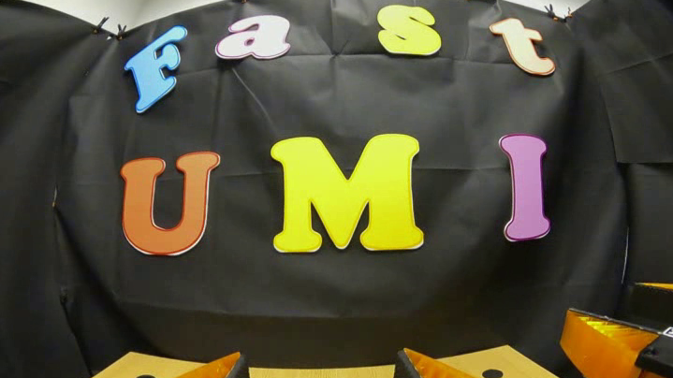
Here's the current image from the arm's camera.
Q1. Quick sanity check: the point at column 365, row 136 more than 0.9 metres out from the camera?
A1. no

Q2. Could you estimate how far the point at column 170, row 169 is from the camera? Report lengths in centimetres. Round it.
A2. 65 centimetres

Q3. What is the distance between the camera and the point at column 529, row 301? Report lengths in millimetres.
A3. 607 millimetres

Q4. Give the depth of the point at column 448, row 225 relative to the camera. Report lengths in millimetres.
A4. 641 millimetres

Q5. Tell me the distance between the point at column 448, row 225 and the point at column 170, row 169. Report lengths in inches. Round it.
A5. 26 inches

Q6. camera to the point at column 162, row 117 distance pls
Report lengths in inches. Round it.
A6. 27 inches

